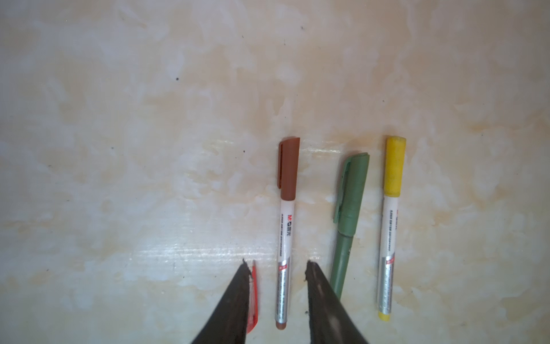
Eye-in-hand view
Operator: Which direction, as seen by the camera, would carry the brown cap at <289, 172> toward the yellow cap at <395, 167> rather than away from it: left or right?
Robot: right
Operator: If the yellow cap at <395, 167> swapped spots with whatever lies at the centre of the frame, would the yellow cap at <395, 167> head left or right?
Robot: left
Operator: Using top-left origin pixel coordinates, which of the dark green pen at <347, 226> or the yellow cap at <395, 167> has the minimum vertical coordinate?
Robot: the yellow cap
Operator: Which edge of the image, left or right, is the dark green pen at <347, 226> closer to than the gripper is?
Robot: right
